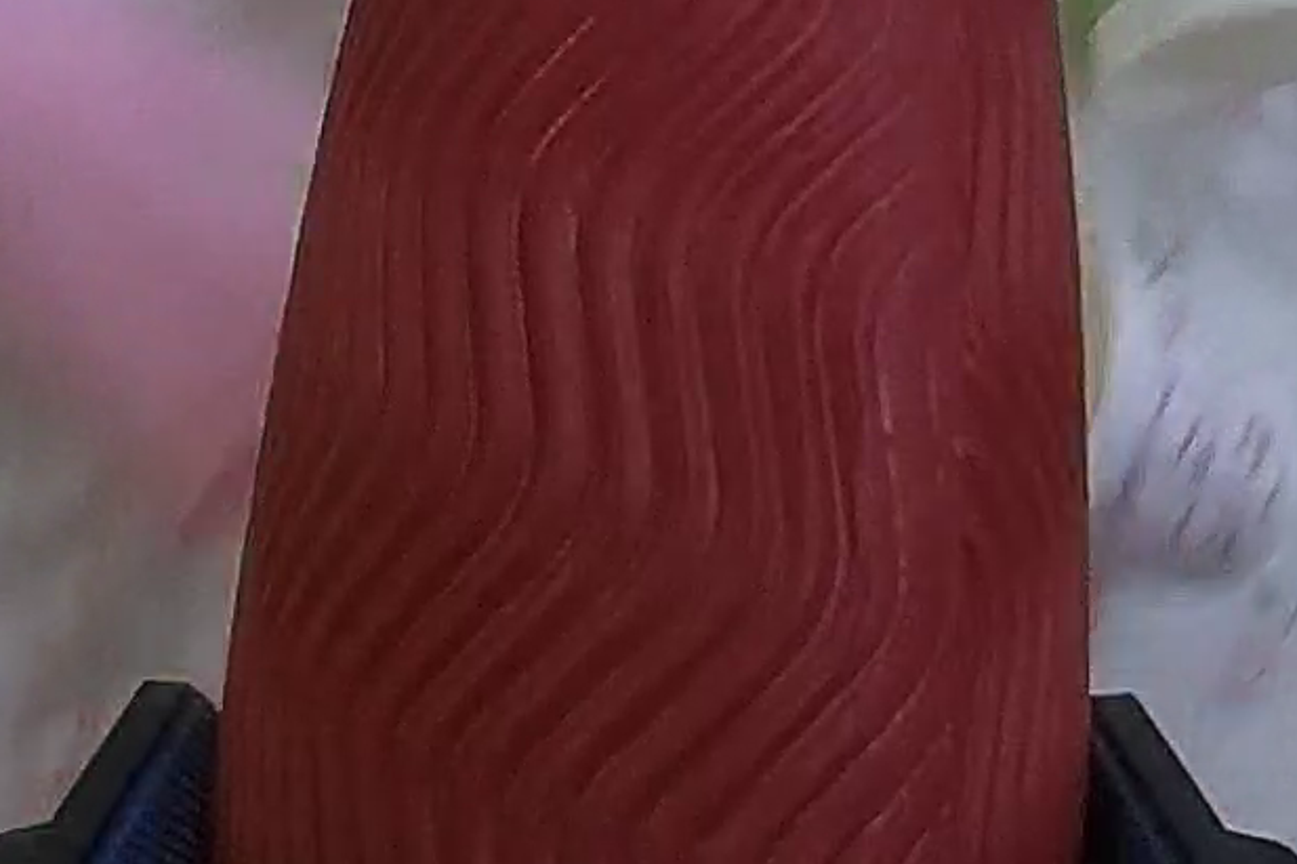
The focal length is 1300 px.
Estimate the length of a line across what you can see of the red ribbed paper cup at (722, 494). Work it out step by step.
Physical span ≈ 6.2 cm
Endpoints: (256, 465), (1083, 517)
Span in the image = √((1083 - 256)² + (517 - 465)²) = 829 px
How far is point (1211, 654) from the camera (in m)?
0.291
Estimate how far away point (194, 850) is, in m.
0.092
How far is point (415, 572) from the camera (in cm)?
8.2
